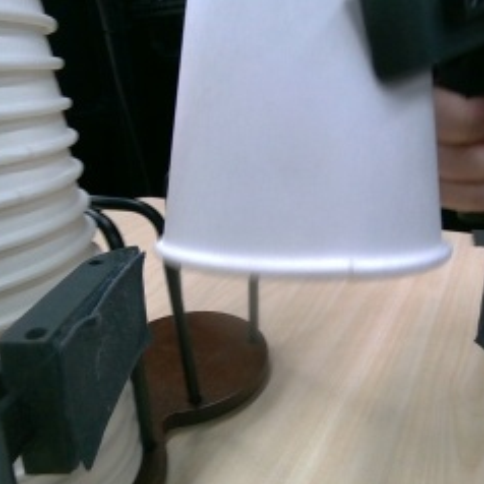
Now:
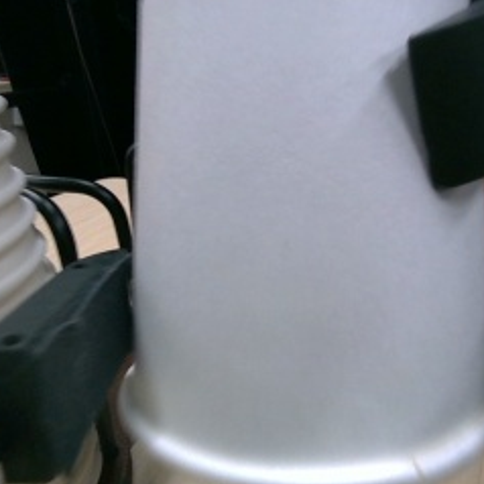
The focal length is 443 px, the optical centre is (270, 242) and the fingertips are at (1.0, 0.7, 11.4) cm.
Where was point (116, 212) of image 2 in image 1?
[158, 224]
